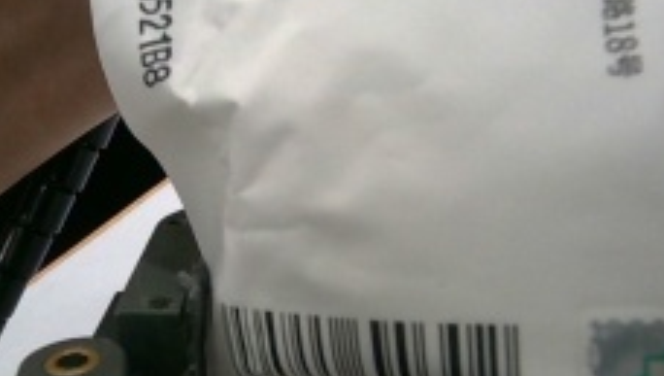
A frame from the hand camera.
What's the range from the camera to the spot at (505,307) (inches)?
~2.5 inches.
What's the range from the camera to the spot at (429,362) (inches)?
~2.6 inches.
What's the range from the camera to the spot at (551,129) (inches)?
~2.5 inches.
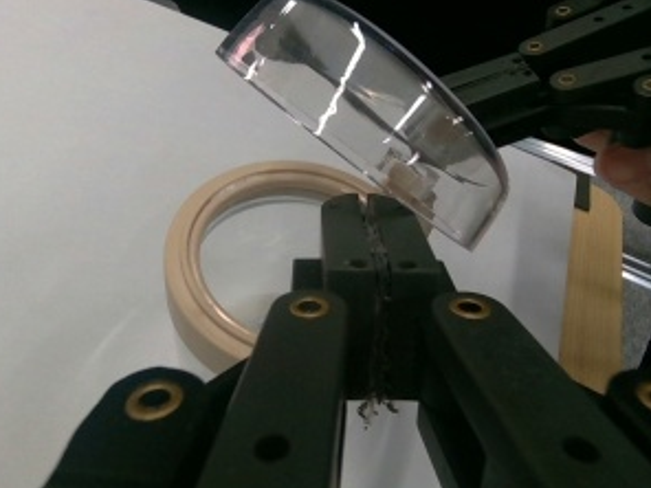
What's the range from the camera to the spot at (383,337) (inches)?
~3.4 inches.
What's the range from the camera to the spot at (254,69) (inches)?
~4.8 inches.
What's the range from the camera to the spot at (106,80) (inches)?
~12.7 inches.
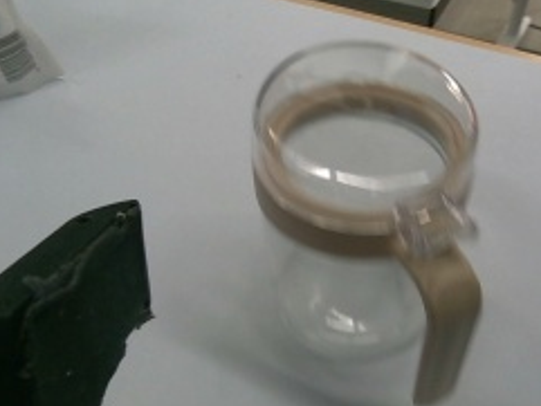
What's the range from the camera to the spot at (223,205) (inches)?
~11.4 inches.
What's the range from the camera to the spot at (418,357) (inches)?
~8.6 inches.
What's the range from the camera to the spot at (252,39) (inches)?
~16.4 inches.
